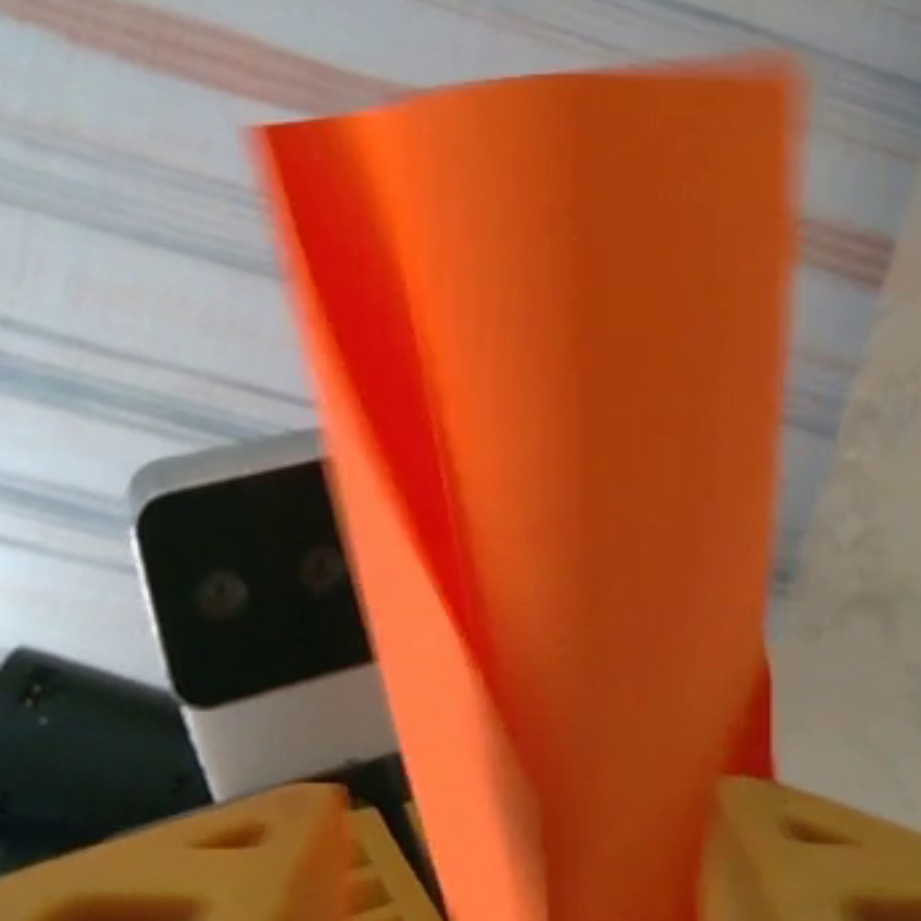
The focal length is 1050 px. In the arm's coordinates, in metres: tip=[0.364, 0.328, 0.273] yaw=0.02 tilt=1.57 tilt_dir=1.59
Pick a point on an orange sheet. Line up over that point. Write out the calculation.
Orange sheet: pixel (542, 264)
Going straight down, the gripper lands at: (610, 847)
Offset right in the picture ≈ 0.048 m, ignoring height (the point only appears left of the landing spot because of the viewpoint)
Offset up in the picture ≈ 0.004 m
Picture right, in the arm's axes = (cos(yaw), sin(yaw)) = (cos(0.02), sin(0.02)) = (1.000, 0.020)
Picture up, in the arm's axes = (-sin(yaw), cos(yaw)) = (-0.020, 1.000)
Move = offset right × picture right + offset up × picture up = 0.048 × (1.000, 0.020) + 0.004 × (-0.020, 1.000) = (0.048, 0.005) m
New position = tip + move = (0.364, 0.328) + (0.048, 0.005) = (0.412, 0.333) m
Distance to move = √(0.048² + 0.005²) = 0.048 m
Lined up before the move (within 0.02 m)? 0.048 ≥ 0.02, so no
